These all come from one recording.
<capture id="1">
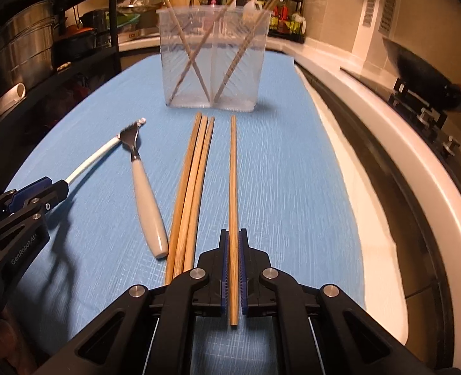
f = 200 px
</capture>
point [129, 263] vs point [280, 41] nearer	Point [129, 263]
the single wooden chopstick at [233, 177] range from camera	17.9 cm
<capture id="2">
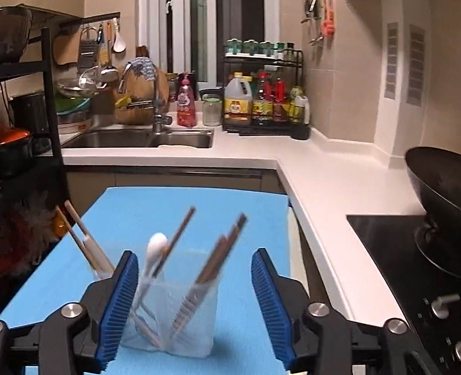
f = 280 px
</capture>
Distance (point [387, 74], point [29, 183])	132.7 cm
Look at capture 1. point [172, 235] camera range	13.4 cm
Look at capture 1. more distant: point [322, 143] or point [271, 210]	Point [322, 143]
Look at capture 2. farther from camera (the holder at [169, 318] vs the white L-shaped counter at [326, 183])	The white L-shaped counter
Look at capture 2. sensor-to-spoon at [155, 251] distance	30.5 cm
